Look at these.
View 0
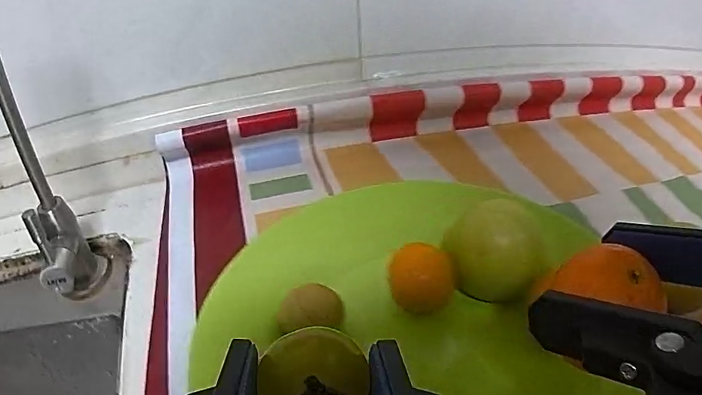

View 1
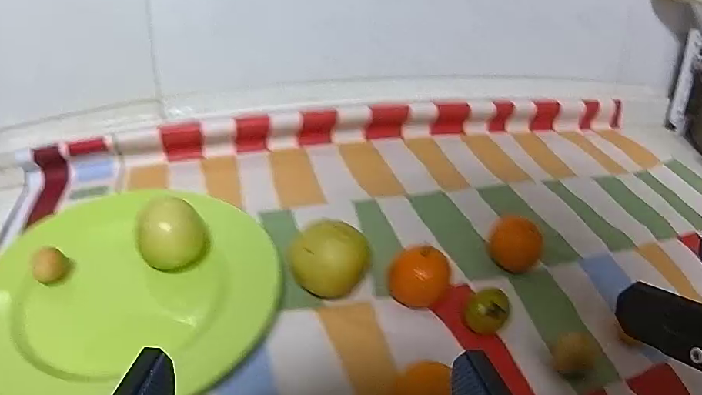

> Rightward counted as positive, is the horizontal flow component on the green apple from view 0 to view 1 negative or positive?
negative
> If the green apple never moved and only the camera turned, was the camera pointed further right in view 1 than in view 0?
yes
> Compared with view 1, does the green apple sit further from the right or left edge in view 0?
left
